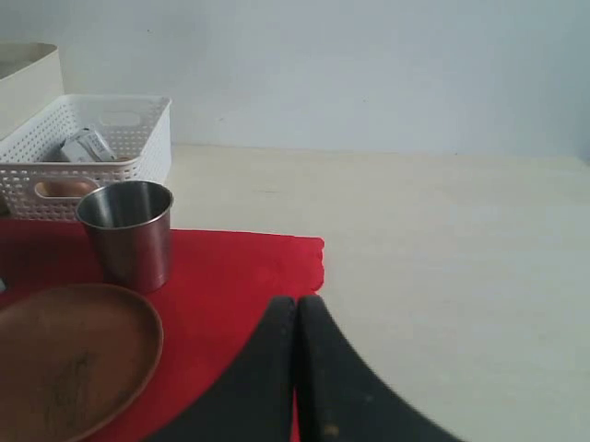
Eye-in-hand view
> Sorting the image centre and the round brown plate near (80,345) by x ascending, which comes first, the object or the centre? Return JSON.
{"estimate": "the object"}
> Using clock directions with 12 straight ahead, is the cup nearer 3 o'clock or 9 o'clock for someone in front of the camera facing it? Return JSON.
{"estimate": "3 o'clock"}
